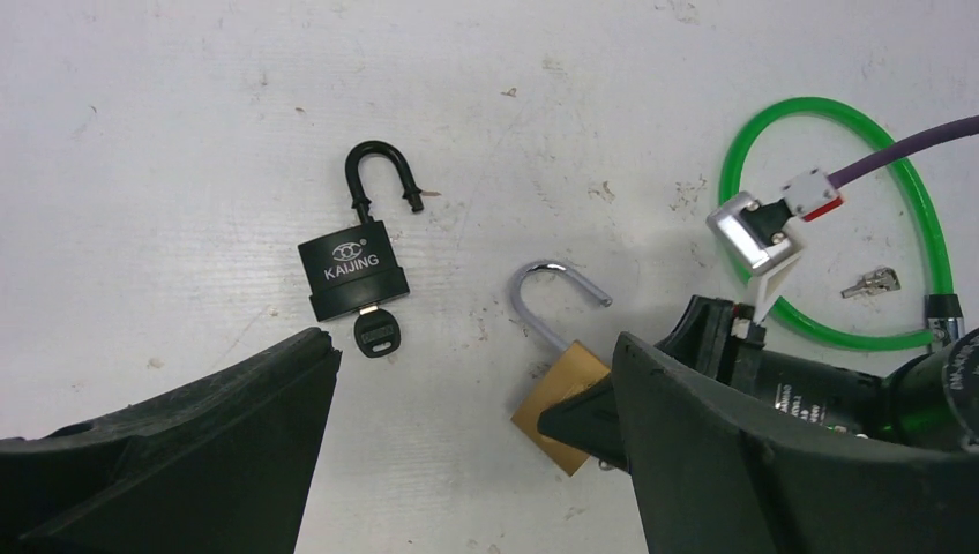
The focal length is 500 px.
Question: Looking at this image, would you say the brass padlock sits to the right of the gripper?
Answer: Yes.

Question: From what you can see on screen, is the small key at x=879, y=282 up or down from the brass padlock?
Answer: Up.

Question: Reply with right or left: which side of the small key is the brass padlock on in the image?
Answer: Left.

